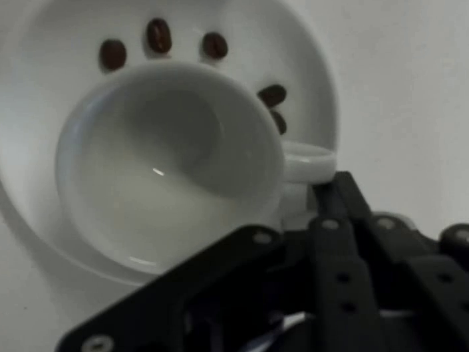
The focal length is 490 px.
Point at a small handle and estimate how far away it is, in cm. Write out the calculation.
Location: (308, 159)
Edges: (284, 161), (335, 164)
Apparent size = √((335 - 284)² + (164 - 161)²) = 51 px
Actual size ≈ 1.7 cm
Distance = focal length · actual size / apparent size = 490 · 1.7 / 51 = 16.3 cm
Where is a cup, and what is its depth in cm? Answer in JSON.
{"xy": [177, 164], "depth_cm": 18.4}
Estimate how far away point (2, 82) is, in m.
0.17
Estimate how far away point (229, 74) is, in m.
0.18
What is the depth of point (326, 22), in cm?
18.0
